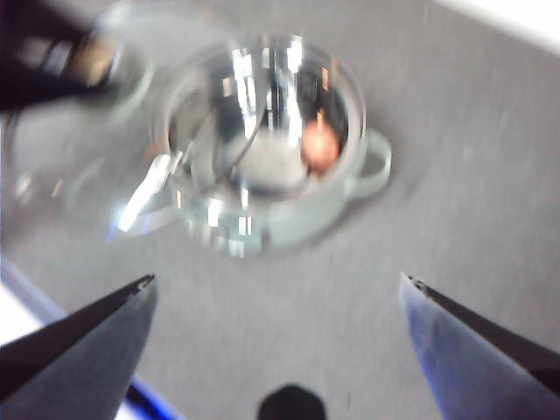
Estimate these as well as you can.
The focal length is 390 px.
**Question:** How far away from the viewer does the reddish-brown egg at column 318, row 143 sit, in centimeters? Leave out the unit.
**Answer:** 48.9

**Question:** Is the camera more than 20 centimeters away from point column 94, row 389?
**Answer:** No.

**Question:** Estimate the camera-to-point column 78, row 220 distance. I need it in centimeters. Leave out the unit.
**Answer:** 53.0

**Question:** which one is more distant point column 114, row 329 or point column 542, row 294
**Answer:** point column 542, row 294

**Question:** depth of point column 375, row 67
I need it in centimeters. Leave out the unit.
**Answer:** 62.5

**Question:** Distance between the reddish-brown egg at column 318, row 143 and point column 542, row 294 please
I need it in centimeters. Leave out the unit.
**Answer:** 32.7

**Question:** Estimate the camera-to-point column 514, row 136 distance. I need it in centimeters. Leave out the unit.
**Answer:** 56.9

